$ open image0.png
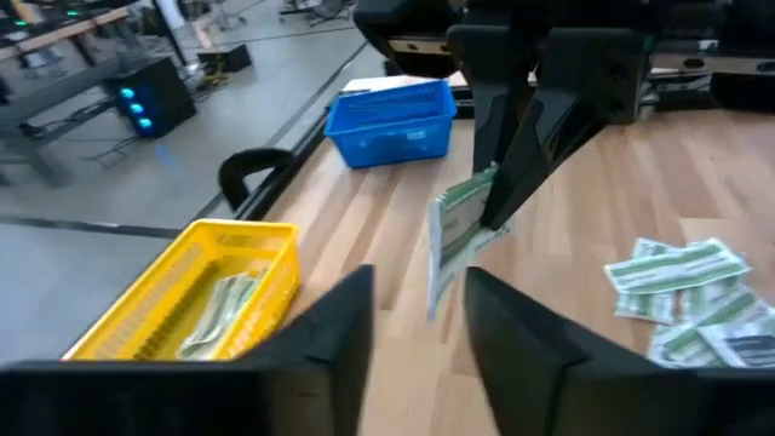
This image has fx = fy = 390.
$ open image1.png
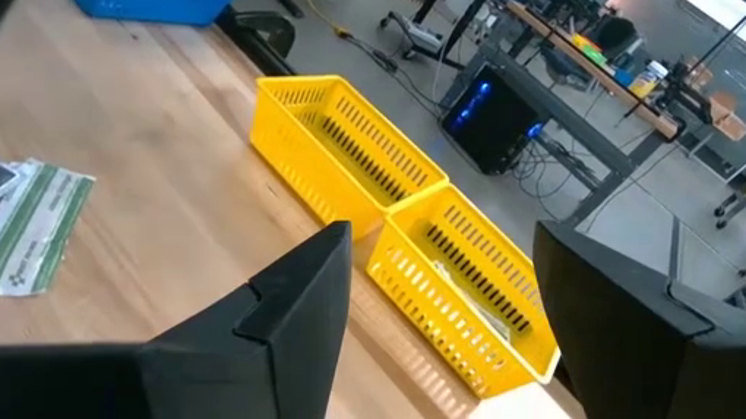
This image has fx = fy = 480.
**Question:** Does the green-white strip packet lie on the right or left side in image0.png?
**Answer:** right

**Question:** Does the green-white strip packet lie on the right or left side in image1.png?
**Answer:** left

